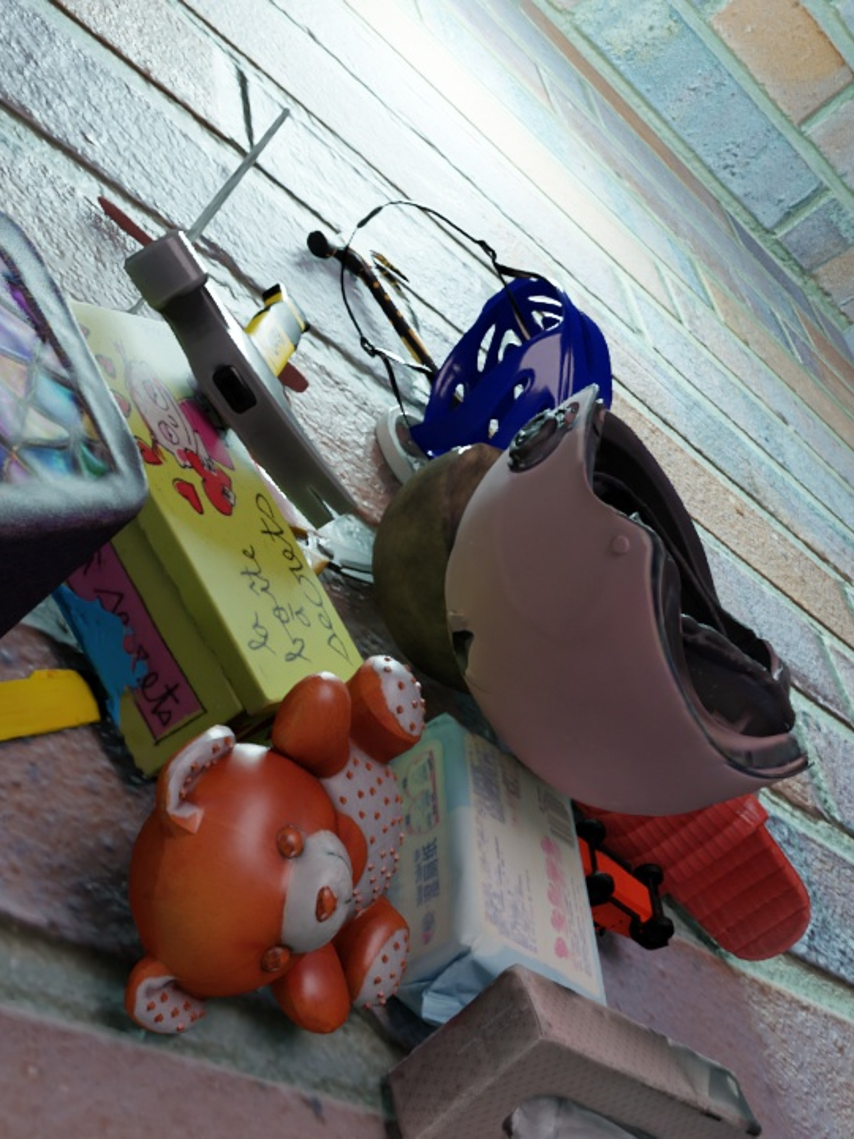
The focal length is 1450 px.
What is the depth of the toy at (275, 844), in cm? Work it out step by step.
Edges: (308, 675), (308, 1032)
True span ~ 15.3 cm
Span in pixels = 1032 - 675 = 357 px
Distance from the camera = focal length * true span / span in pixels = 1450 * 15.3 / 357 = 62.1 cm
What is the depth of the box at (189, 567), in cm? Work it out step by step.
Edges: (71, 305), (267, 725)
True span ~ 22.4 cm
Span in pixels = sqrt((267 - 71)**2 + (725 - 305)**2) = 463 px
Distance from the camera = focal length * true span / span in pixels = 1450 * 22.4 / 463 = 70.2 cm
